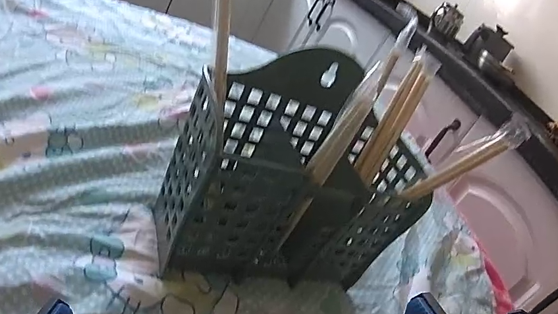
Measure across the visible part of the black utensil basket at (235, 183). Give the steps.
Real size ≈ 17.0 cm
Edge pixels: (286, 278), (304, 49)
Size in the image = sqrt((304 - 286)^2 + (278 - 49)^2) = 230 px
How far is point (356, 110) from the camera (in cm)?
20.0
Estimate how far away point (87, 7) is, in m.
0.54
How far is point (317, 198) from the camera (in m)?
0.25
